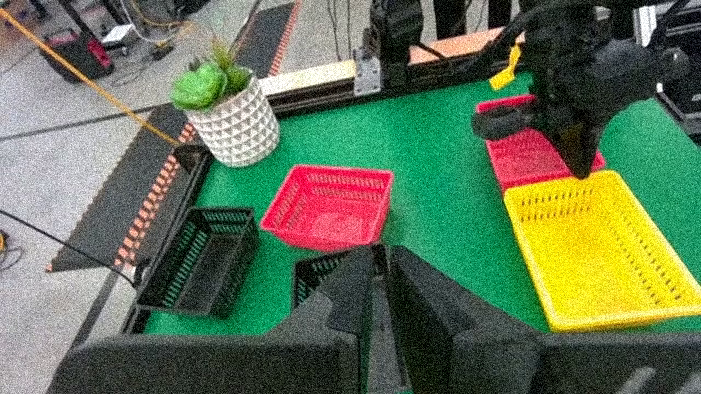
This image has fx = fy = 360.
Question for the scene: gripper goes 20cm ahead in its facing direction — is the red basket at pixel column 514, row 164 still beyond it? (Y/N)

Y

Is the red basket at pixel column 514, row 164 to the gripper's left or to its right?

right

